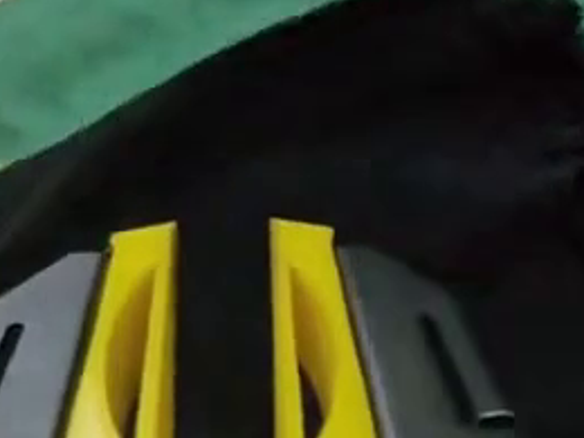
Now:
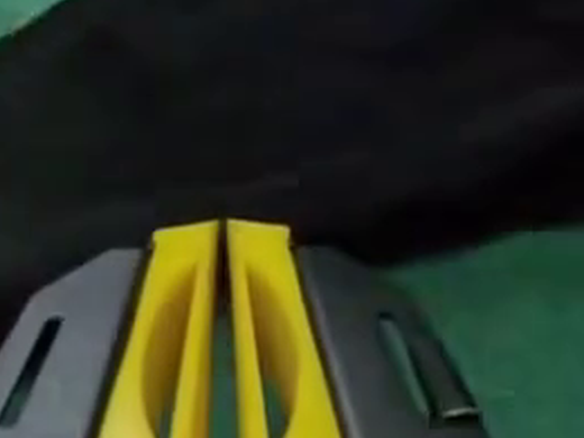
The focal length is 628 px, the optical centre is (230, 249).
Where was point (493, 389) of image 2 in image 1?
out of view
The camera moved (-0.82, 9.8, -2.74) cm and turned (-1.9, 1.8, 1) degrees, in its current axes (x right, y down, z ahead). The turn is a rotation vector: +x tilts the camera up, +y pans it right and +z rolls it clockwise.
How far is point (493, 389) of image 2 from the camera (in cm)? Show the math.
Match in image 1: out of view, so can't triangulate
Depth: about 21.4 cm
